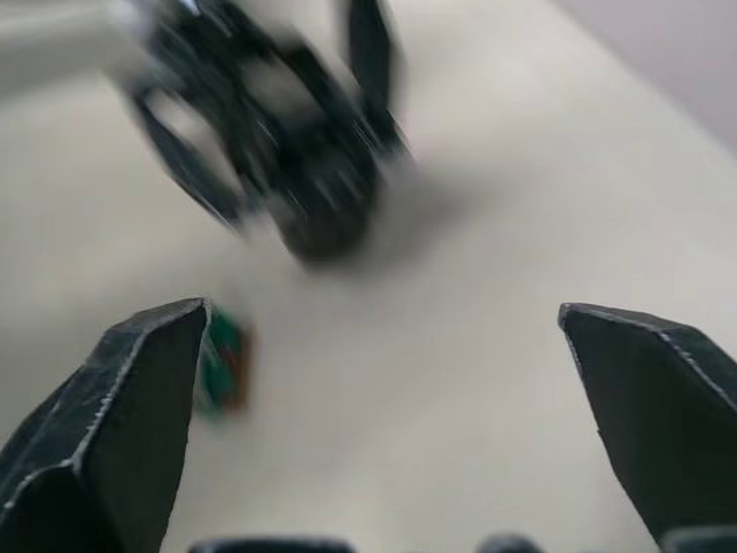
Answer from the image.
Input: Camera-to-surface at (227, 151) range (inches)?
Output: 8.2 inches
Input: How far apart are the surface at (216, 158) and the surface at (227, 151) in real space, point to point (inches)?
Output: 1.3 inches
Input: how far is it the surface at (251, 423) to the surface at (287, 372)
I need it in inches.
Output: 1.0 inches
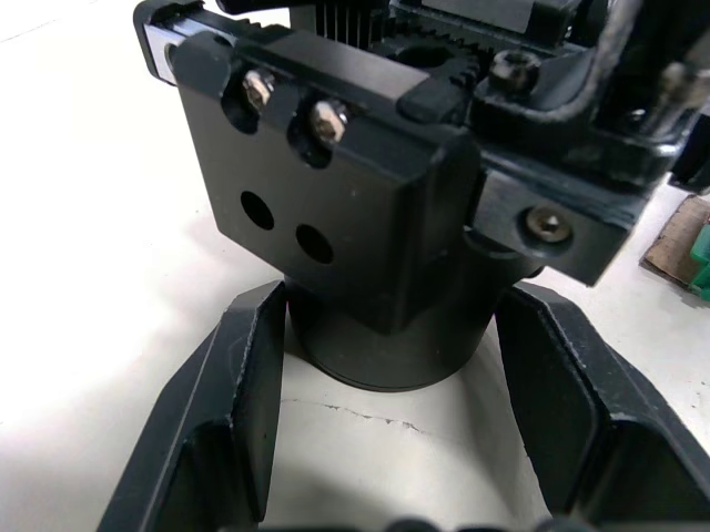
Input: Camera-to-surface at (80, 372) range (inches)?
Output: 3.6 inches
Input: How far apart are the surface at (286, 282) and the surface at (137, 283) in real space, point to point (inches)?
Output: 1.9 inches
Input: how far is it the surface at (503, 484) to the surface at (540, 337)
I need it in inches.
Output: 1.2 inches
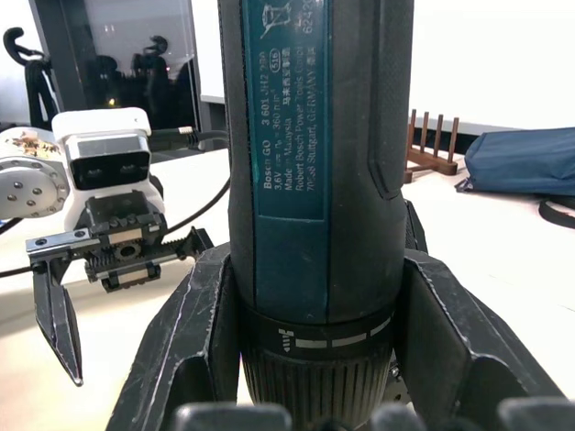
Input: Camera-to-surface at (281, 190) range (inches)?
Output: 2.5 inches
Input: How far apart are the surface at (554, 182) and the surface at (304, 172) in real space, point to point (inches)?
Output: 21.0 inches
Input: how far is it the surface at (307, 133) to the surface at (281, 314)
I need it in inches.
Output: 1.4 inches
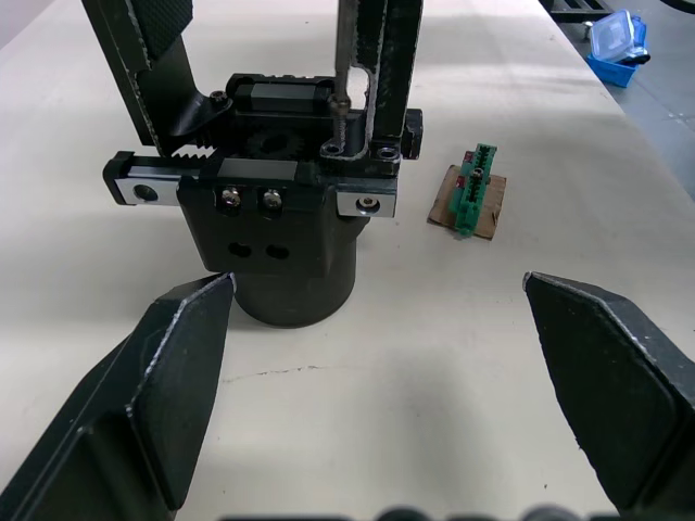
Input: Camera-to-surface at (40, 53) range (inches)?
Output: 11.1 inches
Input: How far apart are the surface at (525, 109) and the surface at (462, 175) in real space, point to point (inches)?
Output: 3.4 inches
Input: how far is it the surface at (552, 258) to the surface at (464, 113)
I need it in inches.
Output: 4.3 inches
